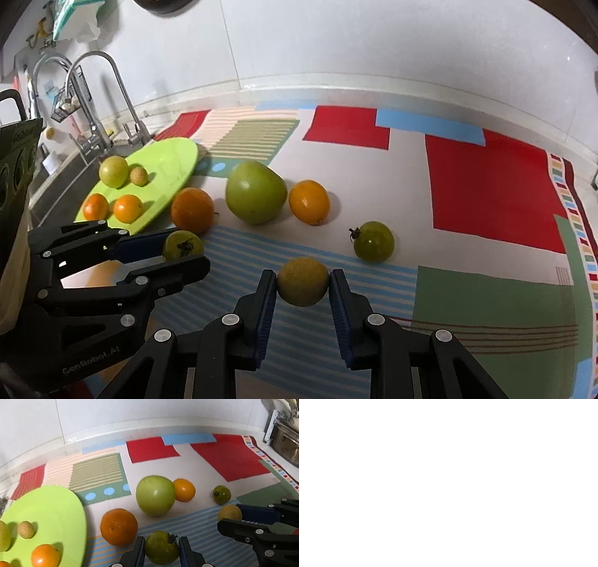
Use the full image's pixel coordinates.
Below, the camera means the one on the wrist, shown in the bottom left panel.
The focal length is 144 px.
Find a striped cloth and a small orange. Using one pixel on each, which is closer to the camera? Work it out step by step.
Striped cloth: at (222, 457), depth ≈ 30.6 cm
Small orange: at (184, 490), depth ≈ 19.1 cm
Depths: 19.1 < 30.6
Closer: small orange
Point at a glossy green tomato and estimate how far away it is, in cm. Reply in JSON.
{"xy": [162, 551], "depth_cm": 10.5}
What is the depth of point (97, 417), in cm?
26.0
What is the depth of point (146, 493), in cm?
15.9
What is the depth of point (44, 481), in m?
0.230
